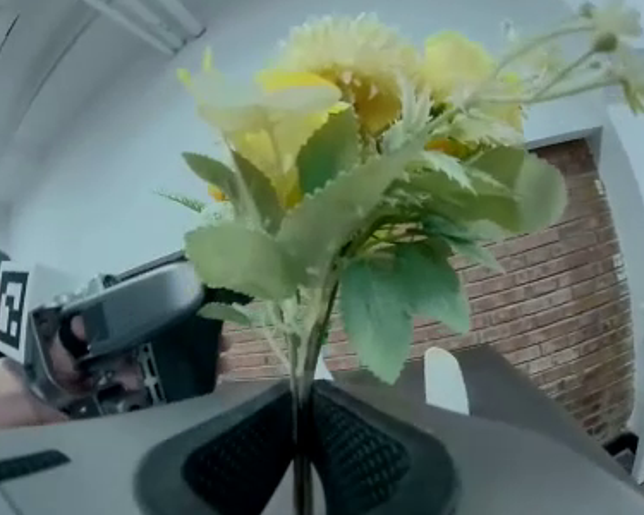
Tell me the distance between the camera and the spot at [514, 304]. [mm] Tell me briefly.
Answer: About 850 millimeters.
Of the spot at [133, 43] and the spot at [246, 72], which has the smaller depth? Tell me briefly.
Answer: The spot at [246, 72] is closest.
Give an estimate of the distance between the spot at [246, 72] and the spot at [194, 52]. [mm] Tell me briefly.
Answer: Just about 518 millimeters.
Estimate depth: the spot at [131, 182]. [mm] Tell me briefly.
Answer: Its depth is about 1259 millimeters.
